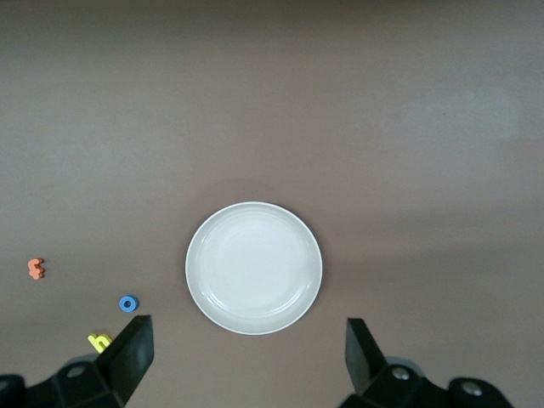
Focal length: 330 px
Q1. How far past the fingertips, in the pointing direction, is the beige plate at (253, 268) (cm)?
A1. roughly 32.7 cm

Q2. hand lined up w/ the beige plate at (253, 268) to within 4 cm? (yes/no)
A2. no

